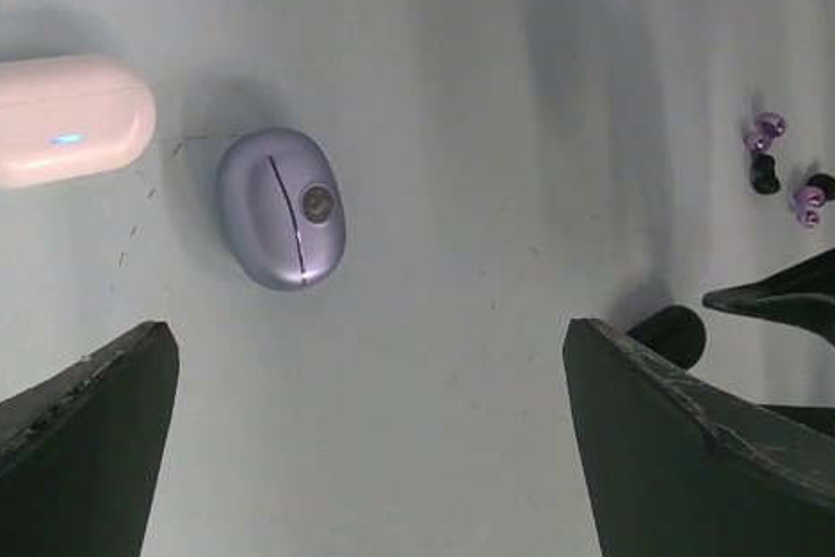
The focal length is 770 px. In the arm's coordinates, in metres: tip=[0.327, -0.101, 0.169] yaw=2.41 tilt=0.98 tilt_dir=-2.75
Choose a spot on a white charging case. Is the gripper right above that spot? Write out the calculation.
White charging case: pixel (48, 118)
Where the gripper would land: (138, 283)
Error right in the picture ≈ -0.034 m
Error up in the picture ≈ 0.056 m
Picture right, in the arm's axes = (cos(yaw), sin(yaw)) = (cos(2.41), sin(2.41)) = (-0.744, 0.668)
Picture up, in the arm's axes = (-sin(yaw), cos(yaw)) = (-0.668, -0.744)
Move = error right × picture right + error up × picture up = -0.034 × (-0.744, 0.668) + 0.056 × (-0.668, -0.744) = (-0.012, -0.064) m
New position = tip + move = (0.327, -0.101) + (-0.012, -0.064) = (0.315, -0.165) m
Distance to move = √((-0.012)² + (-0.064)²) = 0.065 m
Lined up (within 0.02 m)? 0.065 ≥ 0.02, so no
